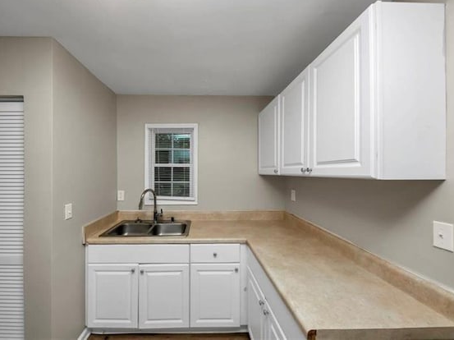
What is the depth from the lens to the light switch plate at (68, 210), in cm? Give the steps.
Edge pixels: (67, 203), (68, 219)
Real span across the line of sight ≈ 11.8 cm
Span in the image = sqrt((68 - 67)^2 + (219 - 203)^2) = 16 px
Focal length ≈ 220 px
Depth = focal length * real span / span in the image = 220 * 11.8 / 16 = 162.2 cm
